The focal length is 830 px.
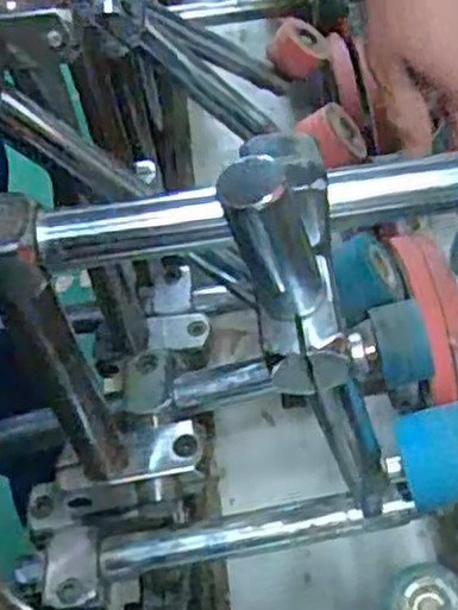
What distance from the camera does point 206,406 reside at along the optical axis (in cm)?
51.8

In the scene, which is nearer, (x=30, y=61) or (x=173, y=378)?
(x=30, y=61)

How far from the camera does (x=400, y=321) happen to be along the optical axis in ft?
1.631

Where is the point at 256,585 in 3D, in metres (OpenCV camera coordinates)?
(0.026, 0.229, 0.728)

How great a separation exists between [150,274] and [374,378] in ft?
0.728

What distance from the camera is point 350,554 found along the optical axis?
715 millimetres

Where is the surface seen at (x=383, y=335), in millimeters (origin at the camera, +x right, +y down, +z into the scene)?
(94, 18, 501)

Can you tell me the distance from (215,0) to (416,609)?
59.5cm

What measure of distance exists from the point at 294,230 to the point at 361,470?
17.3cm

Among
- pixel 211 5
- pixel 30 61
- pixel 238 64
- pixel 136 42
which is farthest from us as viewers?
pixel 211 5

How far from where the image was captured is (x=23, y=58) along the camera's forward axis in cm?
41.2

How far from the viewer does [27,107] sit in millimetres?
411

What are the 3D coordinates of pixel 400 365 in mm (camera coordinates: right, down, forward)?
(104, 36, 503)

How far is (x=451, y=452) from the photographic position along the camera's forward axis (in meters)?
0.460

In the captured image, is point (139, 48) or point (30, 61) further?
point (139, 48)

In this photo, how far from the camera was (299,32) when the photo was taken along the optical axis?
69.9cm

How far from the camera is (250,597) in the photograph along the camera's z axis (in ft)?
2.387

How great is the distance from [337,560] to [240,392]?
27.0cm

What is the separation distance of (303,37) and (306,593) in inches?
18.38

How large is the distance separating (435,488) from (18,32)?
0.321m

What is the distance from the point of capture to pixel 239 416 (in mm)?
835

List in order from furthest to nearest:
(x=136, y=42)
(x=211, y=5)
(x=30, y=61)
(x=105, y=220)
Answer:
(x=211, y=5)
(x=136, y=42)
(x=30, y=61)
(x=105, y=220)
